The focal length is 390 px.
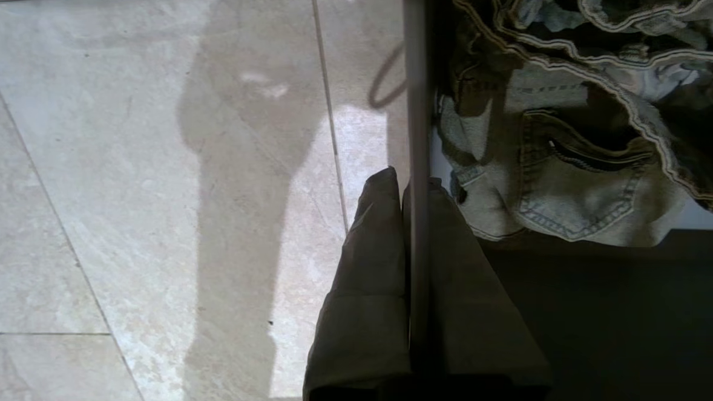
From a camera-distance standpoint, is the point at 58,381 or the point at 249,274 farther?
the point at 58,381

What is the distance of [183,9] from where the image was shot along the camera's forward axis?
33.8 cm

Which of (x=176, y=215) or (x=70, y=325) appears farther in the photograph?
(x=70, y=325)

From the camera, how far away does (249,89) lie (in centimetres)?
35.8

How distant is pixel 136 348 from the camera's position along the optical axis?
0.524 m

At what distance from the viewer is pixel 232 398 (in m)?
0.531

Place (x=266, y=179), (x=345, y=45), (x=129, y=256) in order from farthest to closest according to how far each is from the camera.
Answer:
(x=129, y=256) → (x=266, y=179) → (x=345, y=45)

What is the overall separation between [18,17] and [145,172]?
0.555ft

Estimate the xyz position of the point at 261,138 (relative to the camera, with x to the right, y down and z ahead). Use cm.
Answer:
(-9.2, -5.9, 37.6)

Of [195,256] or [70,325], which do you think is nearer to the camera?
[195,256]

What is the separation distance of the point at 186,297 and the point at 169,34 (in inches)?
11.58

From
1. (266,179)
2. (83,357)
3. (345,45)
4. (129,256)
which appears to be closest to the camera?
(345,45)

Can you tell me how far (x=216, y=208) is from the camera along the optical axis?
0.415 m

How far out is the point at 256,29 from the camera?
336 mm

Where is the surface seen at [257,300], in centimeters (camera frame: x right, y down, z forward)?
(-11.7, 11.7, 45.7)

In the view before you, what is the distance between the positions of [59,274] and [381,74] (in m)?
0.467

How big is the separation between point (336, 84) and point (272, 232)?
170 mm

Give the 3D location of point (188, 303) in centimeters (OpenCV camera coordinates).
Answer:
(-20.4, 12.5, 47.6)

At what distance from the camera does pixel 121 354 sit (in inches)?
20.97

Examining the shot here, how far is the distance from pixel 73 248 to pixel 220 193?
21.6cm

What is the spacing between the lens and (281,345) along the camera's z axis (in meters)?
0.480

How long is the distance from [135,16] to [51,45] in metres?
0.095

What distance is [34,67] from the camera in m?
0.383
